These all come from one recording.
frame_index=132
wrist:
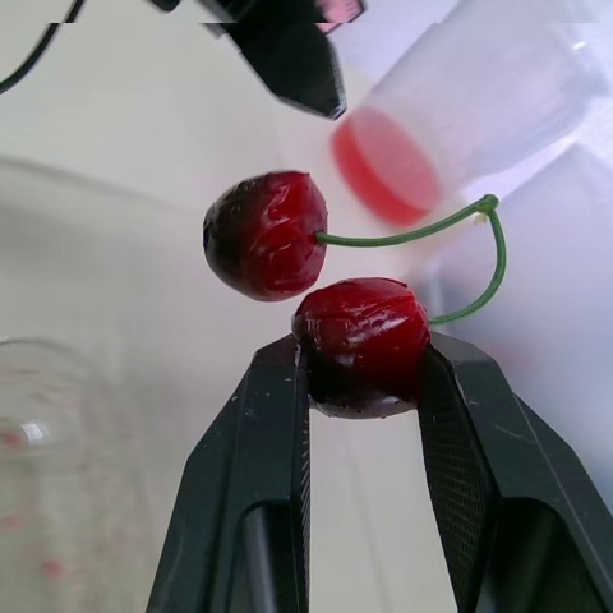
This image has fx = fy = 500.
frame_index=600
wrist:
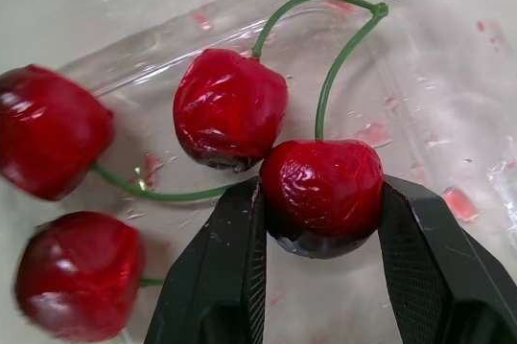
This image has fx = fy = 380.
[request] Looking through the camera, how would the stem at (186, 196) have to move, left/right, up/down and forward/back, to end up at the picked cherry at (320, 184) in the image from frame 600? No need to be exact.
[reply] Right by 4 cm, then up by 1 cm, then back by 3 cm
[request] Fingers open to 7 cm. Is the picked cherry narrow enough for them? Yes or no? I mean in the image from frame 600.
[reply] Yes
